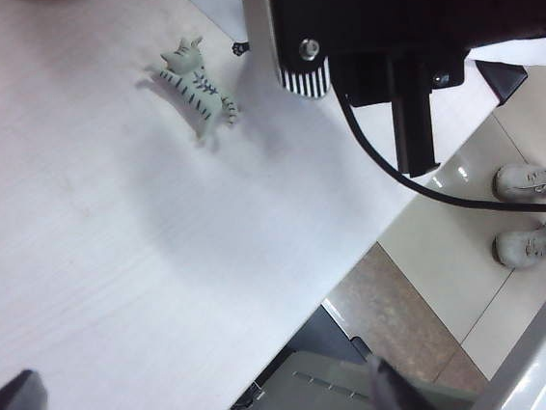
the tiny whitish-grey striped doll distance from fingertips: 19.9 centimetres.
